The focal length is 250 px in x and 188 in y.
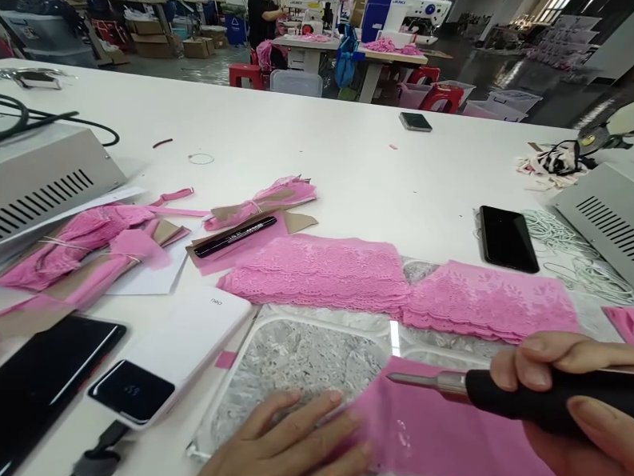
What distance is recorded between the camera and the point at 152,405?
0.651 feet

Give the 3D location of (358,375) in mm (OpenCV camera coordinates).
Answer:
(40, 175, 245)

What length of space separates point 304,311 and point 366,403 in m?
0.118

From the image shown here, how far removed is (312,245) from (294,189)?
0.151 metres

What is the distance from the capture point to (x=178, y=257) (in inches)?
12.91

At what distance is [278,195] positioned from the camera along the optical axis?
40.1 cm

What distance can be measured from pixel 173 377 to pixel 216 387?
0.044 meters

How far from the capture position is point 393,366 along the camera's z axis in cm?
25.5

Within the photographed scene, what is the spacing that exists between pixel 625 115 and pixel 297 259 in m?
0.953

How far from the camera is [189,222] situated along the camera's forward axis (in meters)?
0.380

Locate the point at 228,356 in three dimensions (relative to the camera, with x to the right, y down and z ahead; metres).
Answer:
(-0.088, 0.156, 0.249)

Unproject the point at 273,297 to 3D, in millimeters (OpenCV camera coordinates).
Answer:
(-50, 90, 285)

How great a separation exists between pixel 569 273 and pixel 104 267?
0.648 meters

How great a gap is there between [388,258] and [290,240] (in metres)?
0.133

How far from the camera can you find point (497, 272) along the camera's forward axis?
1.101 feet

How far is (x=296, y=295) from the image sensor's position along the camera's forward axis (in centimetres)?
28.8

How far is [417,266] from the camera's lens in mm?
358

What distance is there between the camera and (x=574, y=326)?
0.990ft
